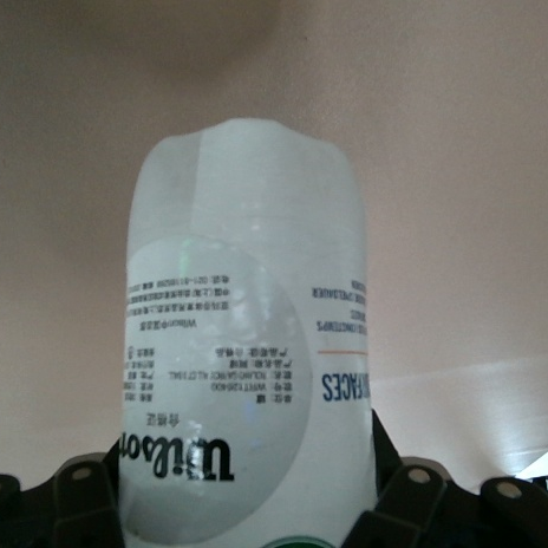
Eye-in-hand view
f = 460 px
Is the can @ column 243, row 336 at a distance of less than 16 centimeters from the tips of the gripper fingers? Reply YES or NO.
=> YES
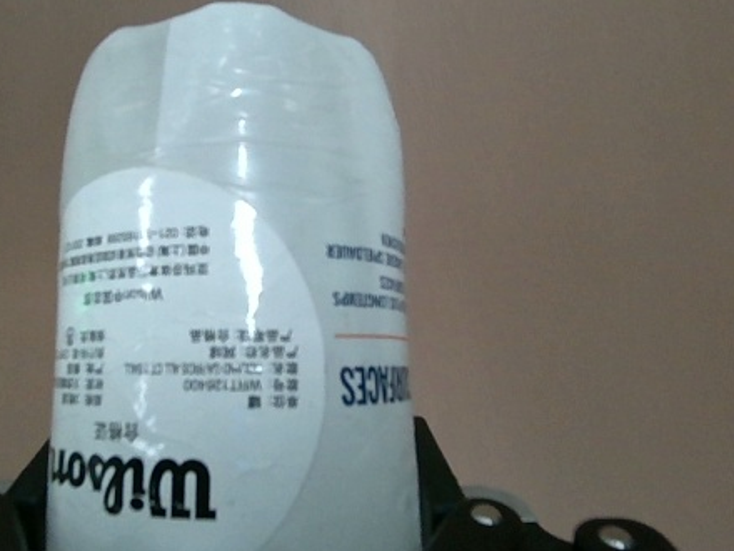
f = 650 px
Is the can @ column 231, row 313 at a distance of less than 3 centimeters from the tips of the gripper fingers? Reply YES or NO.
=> NO
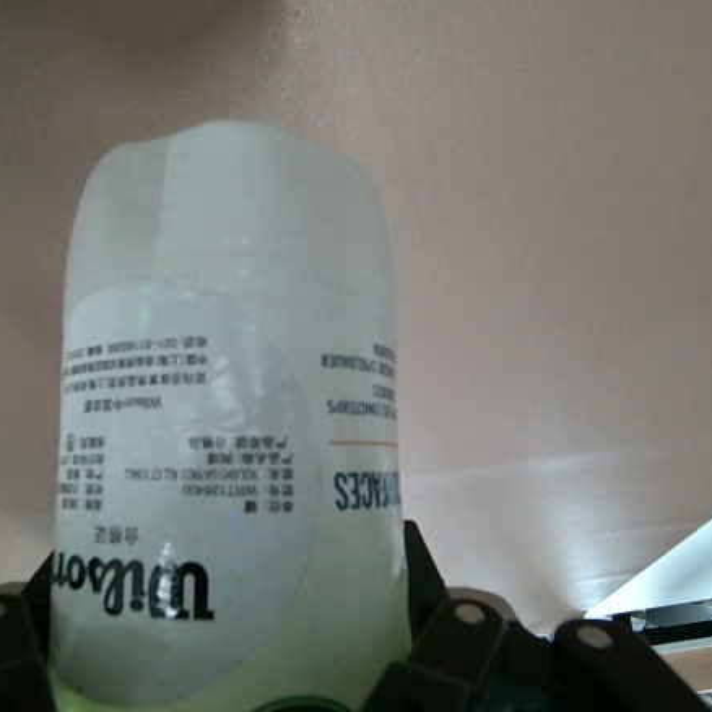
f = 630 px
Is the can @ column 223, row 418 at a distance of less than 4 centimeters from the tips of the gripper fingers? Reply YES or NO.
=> NO
